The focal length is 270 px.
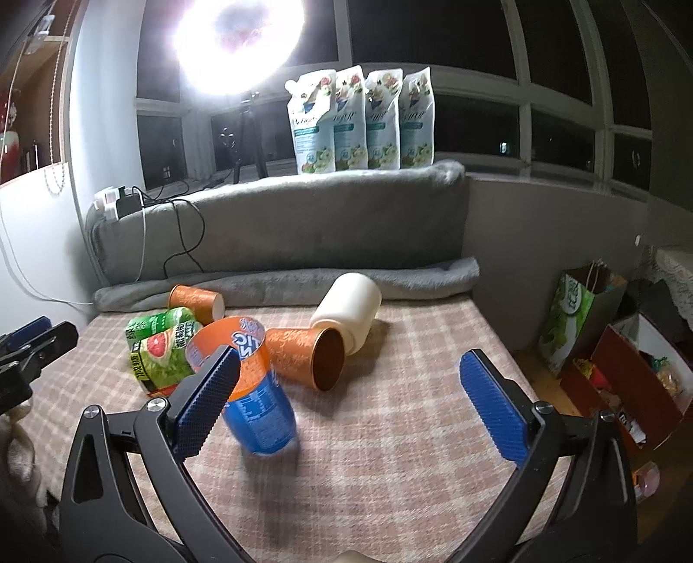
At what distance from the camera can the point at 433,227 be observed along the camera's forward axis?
17.03 inches

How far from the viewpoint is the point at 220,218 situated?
1.382 feet

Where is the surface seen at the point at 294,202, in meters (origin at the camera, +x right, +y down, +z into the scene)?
(-0.085, -0.115, 0.414)

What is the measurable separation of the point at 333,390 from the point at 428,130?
487mm

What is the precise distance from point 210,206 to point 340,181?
22.8cm

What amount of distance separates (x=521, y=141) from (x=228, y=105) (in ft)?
4.666

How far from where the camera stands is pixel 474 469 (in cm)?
16.9

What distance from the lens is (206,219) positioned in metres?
0.420

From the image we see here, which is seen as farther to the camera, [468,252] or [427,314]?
[468,252]

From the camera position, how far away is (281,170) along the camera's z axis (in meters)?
1.121

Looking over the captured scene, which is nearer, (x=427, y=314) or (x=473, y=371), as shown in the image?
(x=473, y=371)

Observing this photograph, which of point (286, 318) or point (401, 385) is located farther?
point (286, 318)

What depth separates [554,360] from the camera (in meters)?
0.480

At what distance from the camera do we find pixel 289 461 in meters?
0.198

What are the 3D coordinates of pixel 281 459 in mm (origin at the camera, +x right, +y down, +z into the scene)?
(-62, 173, 200)

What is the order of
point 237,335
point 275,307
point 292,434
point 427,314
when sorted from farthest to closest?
1. point 275,307
2. point 427,314
3. point 292,434
4. point 237,335

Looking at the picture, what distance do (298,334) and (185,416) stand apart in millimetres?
213

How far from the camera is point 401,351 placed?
1.074 ft

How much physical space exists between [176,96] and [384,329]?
51.33 inches

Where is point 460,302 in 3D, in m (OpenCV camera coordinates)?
(0.181, 0.045, 0.400)

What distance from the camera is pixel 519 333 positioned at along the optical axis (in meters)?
0.552

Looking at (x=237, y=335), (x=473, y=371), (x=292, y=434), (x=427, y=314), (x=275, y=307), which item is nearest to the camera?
(x=473, y=371)

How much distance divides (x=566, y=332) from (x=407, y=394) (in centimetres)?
46.8
